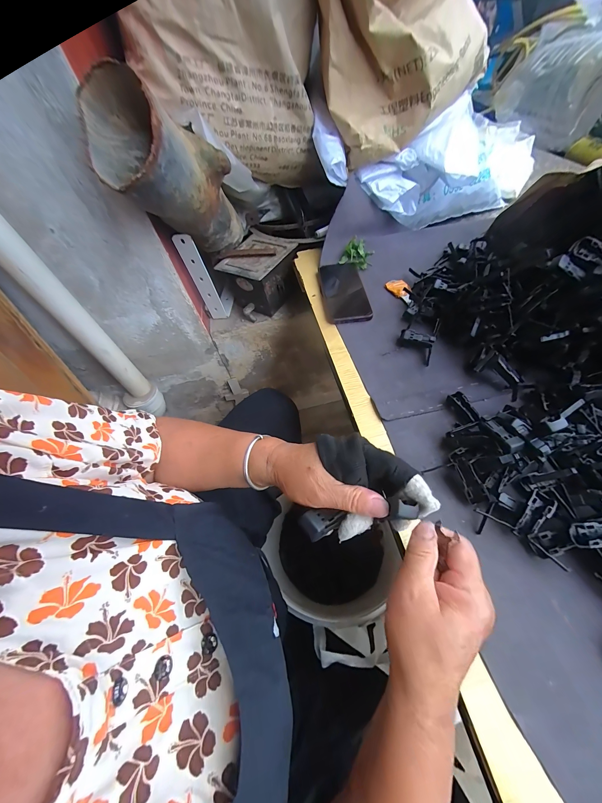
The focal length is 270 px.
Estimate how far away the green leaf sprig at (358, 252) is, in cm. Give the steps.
Edge pixels: (363, 239), (354, 265)
Real size ≈ 5.7 cm
Apparent size = √((363 - 354)² + (265 - 239)²) = 28 px
Distance = focal length × real size / apparent size = 270 × 5.7 / 28 = 55.0 cm
